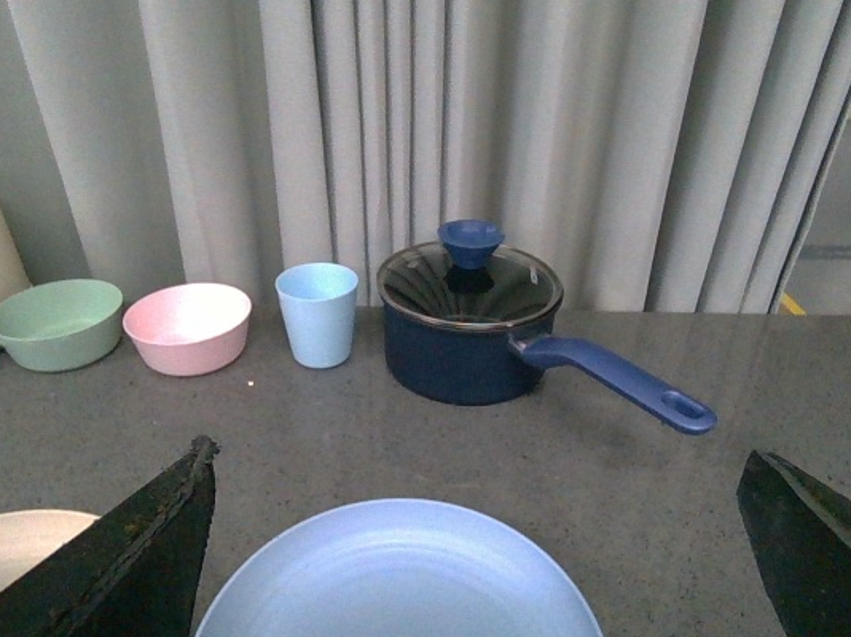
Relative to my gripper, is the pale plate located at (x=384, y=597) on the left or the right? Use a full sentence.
With the gripper as reference, the pale plate located at (x=384, y=597) sits to the left.
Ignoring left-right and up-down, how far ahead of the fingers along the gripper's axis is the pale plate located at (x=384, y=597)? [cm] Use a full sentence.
The approach depth from the fingertips to the pale plate located at (x=384, y=597) is about 17.9 cm.
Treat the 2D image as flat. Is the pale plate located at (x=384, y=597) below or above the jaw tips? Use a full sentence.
The pale plate located at (x=384, y=597) appears below the jaw tips in the 2D image.
